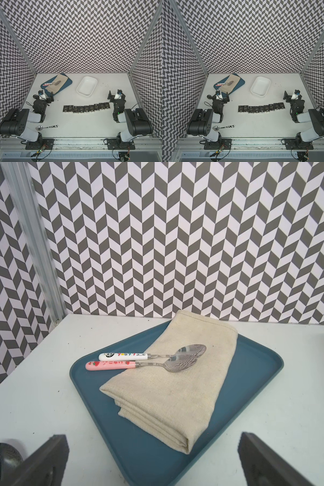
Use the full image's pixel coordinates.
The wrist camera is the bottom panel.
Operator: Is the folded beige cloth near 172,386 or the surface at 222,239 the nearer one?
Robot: The folded beige cloth near 172,386.
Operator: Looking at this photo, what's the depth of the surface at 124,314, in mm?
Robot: 470mm.
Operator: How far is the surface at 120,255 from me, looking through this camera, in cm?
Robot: 41.0cm.
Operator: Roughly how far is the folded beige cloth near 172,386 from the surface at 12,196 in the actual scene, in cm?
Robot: 44.5cm.
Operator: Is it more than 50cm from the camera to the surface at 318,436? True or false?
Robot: False.
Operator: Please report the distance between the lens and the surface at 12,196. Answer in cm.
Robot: 32.1cm.
